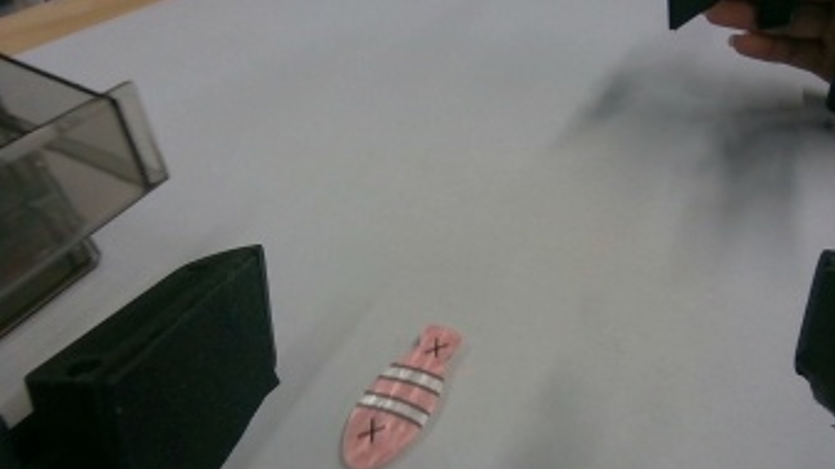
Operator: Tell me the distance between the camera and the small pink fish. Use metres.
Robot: Its depth is about 0.183 m.
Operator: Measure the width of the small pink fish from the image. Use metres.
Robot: The small pink fish: about 0.022 m.
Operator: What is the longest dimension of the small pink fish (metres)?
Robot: 0.060 m end to end.
